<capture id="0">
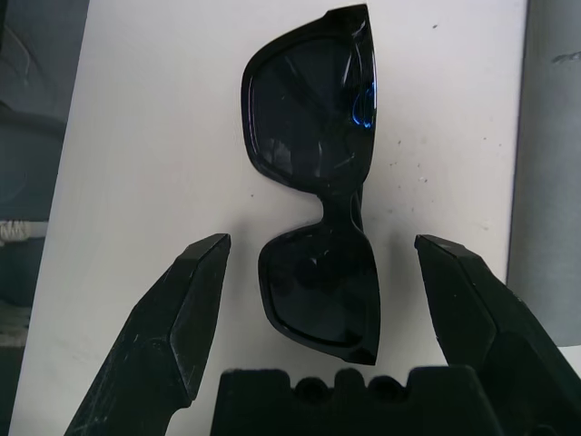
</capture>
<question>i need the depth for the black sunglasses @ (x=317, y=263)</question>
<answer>Approx. 14.2 centimetres.</answer>
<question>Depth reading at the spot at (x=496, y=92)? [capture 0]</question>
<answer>Approx. 15.2 centimetres.</answer>
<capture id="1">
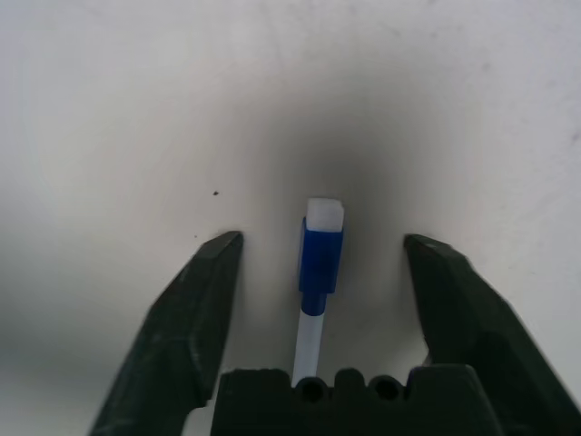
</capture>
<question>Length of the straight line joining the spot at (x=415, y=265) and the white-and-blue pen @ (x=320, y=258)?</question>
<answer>Approx. 3.1 centimetres.</answer>
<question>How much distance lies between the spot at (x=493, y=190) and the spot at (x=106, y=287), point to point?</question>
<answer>Approx. 13.3 centimetres.</answer>
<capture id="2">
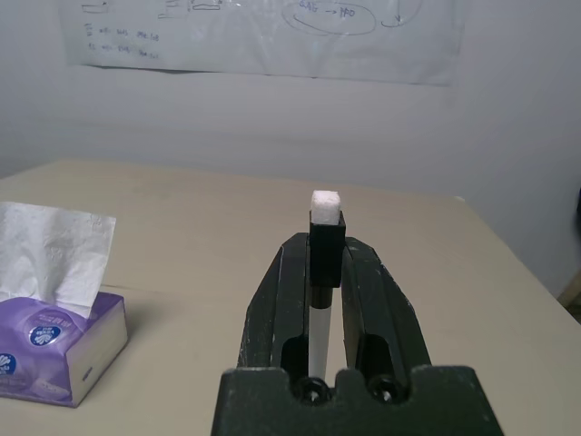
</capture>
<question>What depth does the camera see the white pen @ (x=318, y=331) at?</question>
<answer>Approx. 13.9 centimetres.</answer>
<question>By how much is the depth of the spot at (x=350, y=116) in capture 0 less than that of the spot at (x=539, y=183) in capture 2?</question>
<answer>125.5 centimetres.</answer>
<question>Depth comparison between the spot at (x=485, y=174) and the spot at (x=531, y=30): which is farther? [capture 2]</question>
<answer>The spot at (x=485, y=174).</answer>
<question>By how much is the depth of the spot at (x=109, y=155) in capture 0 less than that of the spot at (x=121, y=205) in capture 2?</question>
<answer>64.0 centimetres.</answer>
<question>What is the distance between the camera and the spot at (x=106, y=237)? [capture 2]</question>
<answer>Approx. 35.8 centimetres.</answer>
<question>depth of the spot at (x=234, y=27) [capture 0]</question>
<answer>Approx. 14.0 centimetres.</answer>
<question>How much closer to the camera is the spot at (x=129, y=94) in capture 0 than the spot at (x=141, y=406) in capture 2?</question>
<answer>18.7 centimetres.</answer>
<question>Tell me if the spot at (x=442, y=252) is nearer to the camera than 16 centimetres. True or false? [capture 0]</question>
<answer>True.</answer>
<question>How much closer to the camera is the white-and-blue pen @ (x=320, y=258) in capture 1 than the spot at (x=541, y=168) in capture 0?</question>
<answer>4.2 centimetres.</answer>
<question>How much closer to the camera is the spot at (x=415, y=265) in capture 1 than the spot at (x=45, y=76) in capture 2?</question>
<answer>135.2 centimetres.</answer>
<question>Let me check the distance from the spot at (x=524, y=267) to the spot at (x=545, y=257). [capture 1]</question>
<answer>Approx. 0.7 centimetres.</answer>
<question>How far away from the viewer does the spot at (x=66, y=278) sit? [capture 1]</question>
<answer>Approx. 12.3 centimetres.</answer>
